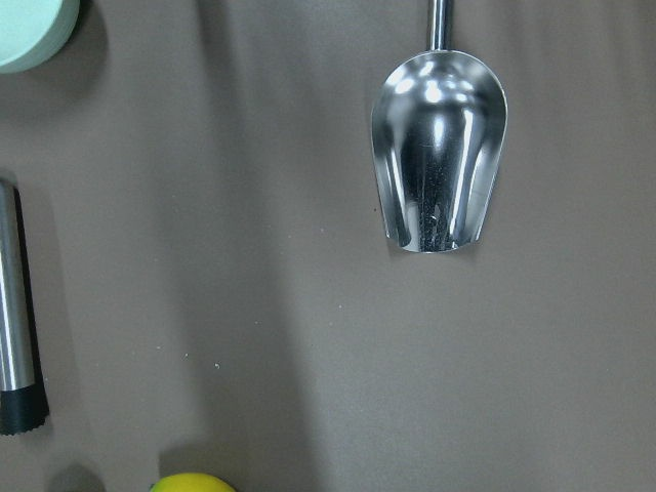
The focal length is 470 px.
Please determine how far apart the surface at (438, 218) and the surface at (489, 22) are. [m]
0.160 m
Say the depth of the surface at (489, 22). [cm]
36.9 cm
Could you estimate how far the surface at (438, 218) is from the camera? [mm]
358 mm
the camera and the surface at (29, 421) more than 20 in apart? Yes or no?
no
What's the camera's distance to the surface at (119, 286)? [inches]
15.4 in
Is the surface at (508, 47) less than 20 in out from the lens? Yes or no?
yes
